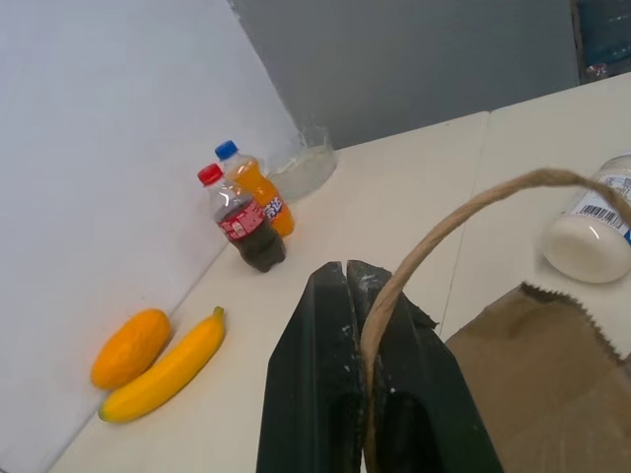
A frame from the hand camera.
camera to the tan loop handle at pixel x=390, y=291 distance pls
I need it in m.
0.070 m

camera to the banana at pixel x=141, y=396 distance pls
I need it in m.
0.414 m

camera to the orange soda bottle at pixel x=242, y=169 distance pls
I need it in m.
0.524 m

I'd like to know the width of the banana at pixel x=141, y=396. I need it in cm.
3.8 cm

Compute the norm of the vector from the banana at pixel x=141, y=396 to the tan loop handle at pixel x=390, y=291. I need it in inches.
16.9 in

